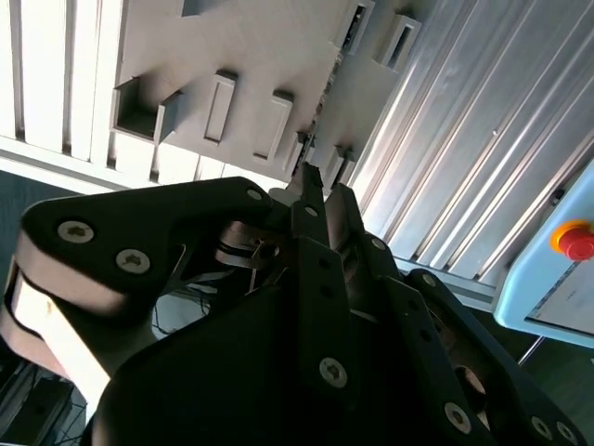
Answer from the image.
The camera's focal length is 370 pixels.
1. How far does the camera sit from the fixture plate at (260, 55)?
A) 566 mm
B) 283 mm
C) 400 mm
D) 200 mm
B
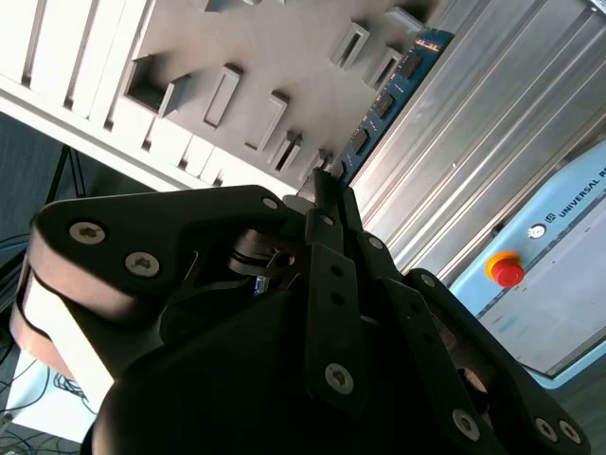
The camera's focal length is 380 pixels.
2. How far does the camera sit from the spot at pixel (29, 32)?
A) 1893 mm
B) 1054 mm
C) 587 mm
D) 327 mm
D
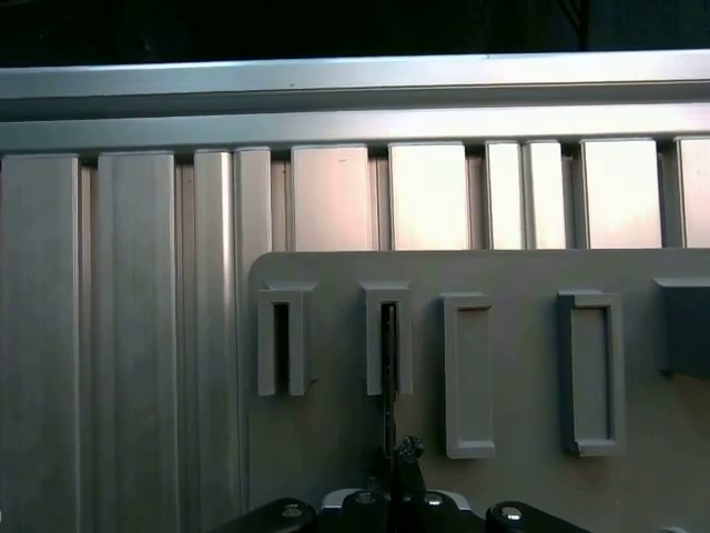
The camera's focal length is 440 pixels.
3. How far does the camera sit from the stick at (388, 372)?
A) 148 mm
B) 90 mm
A
